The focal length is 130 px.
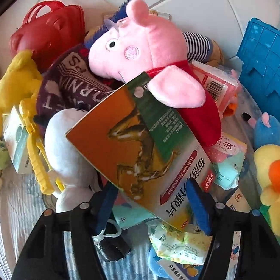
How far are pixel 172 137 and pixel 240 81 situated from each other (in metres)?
0.520

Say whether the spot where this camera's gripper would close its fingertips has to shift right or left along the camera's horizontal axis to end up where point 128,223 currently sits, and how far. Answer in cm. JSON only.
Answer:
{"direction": "left", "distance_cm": 2.3}

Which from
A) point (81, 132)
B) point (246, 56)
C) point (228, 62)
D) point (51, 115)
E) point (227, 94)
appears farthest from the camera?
point (228, 62)

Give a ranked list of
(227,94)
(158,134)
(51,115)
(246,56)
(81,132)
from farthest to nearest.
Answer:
1. (246,56)
2. (227,94)
3. (51,115)
4. (158,134)
5. (81,132)

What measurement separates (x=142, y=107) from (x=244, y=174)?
9.05 inches

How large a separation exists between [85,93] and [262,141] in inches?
12.25

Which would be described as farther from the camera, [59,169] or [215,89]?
[215,89]

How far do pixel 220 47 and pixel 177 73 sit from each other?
62.4 centimetres

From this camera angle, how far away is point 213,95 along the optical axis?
156 millimetres

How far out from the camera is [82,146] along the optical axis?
0.225ft

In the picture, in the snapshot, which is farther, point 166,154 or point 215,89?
point 215,89

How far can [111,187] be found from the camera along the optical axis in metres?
0.095

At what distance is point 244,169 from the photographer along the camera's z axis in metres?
0.186

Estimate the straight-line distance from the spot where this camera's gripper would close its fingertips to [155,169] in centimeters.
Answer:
4.0

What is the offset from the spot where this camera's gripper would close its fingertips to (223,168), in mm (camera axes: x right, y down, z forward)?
(93, -5, 8)

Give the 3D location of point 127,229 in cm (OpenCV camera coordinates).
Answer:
(-1.9, 11.4, 14.1)

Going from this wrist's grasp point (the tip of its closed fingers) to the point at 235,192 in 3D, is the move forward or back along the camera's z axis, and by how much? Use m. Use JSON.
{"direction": "forward", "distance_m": 0.024}

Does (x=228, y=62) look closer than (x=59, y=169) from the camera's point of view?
No

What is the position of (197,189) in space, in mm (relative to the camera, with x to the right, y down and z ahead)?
(44, 38, 91)

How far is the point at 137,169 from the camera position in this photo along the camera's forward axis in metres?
0.087

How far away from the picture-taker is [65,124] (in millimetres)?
98

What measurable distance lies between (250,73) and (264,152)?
346 millimetres

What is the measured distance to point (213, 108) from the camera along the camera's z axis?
12.5cm

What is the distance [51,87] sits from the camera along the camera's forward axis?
117mm

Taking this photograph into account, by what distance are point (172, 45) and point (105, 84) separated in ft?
0.282

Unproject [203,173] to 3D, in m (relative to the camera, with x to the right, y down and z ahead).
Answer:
(0.066, 0.034, 0.123)

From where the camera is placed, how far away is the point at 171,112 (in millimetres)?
101
